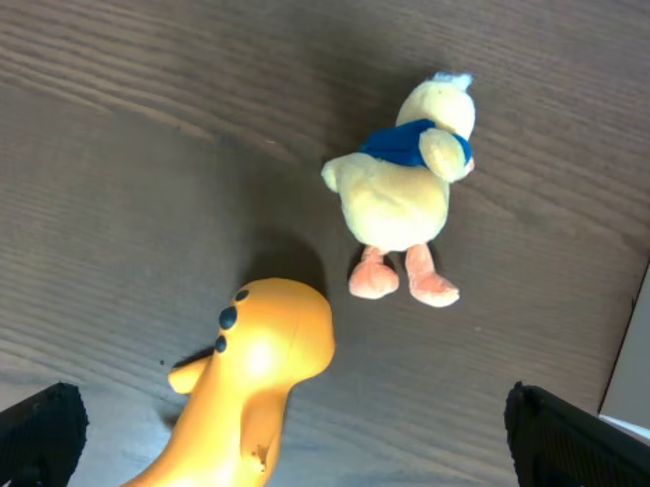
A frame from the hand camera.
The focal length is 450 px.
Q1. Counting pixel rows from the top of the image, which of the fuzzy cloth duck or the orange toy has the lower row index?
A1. The fuzzy cloth duck.

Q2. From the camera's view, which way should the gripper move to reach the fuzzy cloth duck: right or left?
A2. Right.

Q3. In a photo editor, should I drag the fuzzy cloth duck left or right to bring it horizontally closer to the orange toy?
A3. Left.

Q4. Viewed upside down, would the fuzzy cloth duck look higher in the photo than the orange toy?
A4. No.

